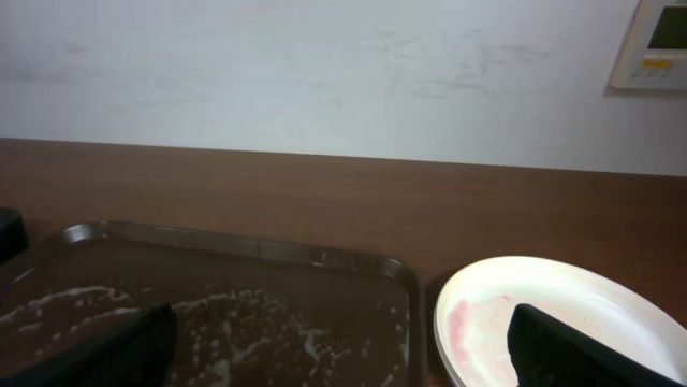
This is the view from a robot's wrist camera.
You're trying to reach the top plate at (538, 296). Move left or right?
Right.
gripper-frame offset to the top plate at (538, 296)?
7.5 inches right; 6.2 inches down; 7.5 inches forward.
